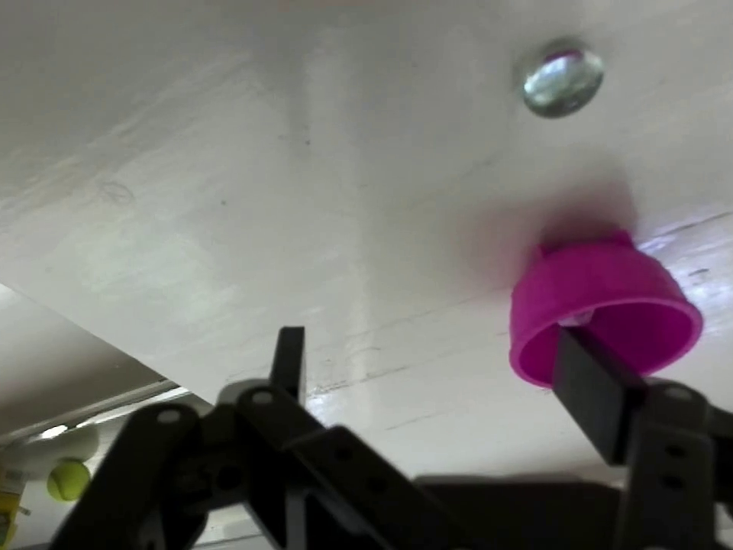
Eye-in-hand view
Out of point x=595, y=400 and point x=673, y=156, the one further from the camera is point x=673, y=156.
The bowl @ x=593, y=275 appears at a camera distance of 17.7cm.
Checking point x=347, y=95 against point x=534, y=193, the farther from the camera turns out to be point x=534, y=193.
